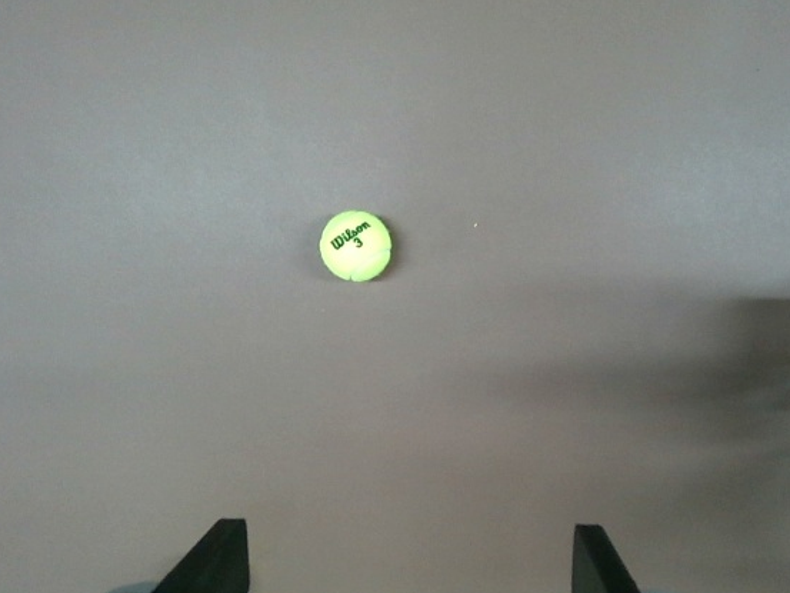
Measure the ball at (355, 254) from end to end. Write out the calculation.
Real size: about 6.6 cm
Endpoints: (355, 210), (355, 280)
Size in pixels = 280 - 210 = 70 px
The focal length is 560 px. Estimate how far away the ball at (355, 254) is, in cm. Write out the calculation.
Distance = focal length * real size / size in pixels = 560 * 6.6 / 70 = 52.8 cm
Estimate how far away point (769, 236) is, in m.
0.590
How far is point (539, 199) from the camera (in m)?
0.575
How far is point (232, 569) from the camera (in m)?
0.144
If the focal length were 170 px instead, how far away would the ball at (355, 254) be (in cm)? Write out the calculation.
Distance = focal length * real size / size in pixels = 170 * 6.6 / 70 = 16.0 cm
